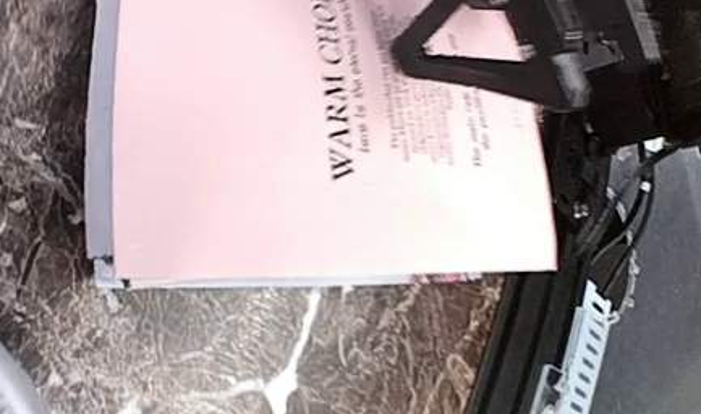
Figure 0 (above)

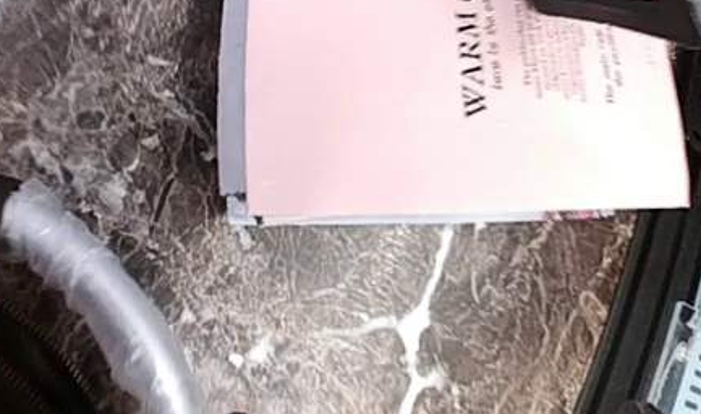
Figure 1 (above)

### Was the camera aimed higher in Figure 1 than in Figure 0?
no

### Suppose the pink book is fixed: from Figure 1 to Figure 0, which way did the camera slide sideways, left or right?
right

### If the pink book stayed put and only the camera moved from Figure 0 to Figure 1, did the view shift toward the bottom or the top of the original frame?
the bottom

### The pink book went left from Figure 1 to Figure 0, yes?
yes

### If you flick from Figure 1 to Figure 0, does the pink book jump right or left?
left

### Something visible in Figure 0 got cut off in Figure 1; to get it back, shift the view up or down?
up

